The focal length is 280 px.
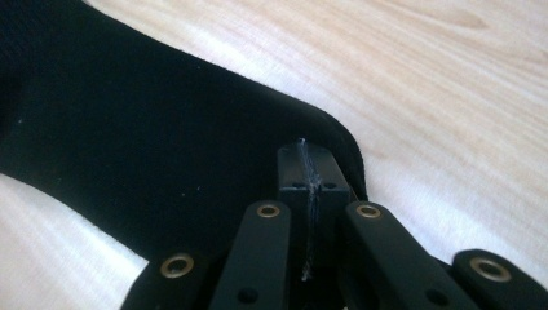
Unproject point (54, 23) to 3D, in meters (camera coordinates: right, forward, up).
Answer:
(-0.105, 0.134, 0.063)

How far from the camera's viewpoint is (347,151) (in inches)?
3.87

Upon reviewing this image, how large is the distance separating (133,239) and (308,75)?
0.100 metres

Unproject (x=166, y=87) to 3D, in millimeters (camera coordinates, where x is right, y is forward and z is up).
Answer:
(-43, 113, 27)

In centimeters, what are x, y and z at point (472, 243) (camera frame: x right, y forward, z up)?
(7.7, 10.8, -3.4)

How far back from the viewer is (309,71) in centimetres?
13.5

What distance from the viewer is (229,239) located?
90mm

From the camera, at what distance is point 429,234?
0.358 feet

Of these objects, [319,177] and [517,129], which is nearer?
[319,177]

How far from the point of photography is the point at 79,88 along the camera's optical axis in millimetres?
115

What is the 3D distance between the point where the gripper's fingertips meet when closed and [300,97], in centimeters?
3.7

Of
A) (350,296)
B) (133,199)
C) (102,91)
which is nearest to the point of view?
(350,296)

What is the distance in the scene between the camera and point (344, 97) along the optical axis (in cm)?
13.0

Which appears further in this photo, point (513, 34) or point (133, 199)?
point (513, 34)

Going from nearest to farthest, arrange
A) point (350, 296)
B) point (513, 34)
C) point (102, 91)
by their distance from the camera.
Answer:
1. point (350, 296)
2. point (102, 91)
3. point (513, 34)

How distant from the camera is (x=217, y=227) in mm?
91

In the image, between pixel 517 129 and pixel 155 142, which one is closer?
pixel 155 142

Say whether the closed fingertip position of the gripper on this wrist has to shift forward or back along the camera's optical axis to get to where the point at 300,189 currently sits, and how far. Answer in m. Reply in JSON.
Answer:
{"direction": "back", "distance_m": 0.036}

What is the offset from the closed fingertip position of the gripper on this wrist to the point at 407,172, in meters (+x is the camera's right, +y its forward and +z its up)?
(0.047, 0.005, -0.001)

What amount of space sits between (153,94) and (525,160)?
0.158 meters

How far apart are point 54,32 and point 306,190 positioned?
14.1 cm

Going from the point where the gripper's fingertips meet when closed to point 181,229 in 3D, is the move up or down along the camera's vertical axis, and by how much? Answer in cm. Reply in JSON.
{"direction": "down", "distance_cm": 1.8}

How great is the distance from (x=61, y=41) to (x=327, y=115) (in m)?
0.126

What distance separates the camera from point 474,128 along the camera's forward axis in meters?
0.124

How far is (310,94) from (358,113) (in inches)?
0.91

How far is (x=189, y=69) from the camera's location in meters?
0.117

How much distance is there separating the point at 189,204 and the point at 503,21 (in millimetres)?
178
